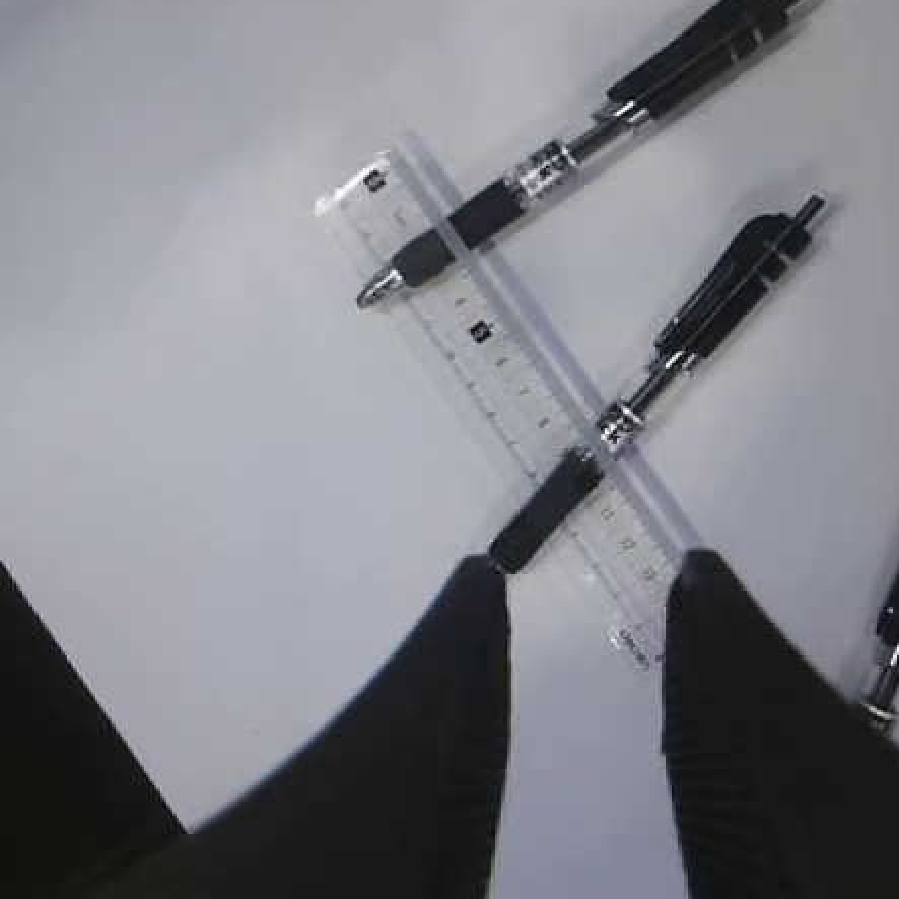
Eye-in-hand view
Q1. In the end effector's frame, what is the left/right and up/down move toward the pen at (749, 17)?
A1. right by 4.7cm, up by 5.0cm

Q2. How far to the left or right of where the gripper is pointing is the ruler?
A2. left by 1.1cm

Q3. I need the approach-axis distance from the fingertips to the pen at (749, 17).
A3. 17.0cm

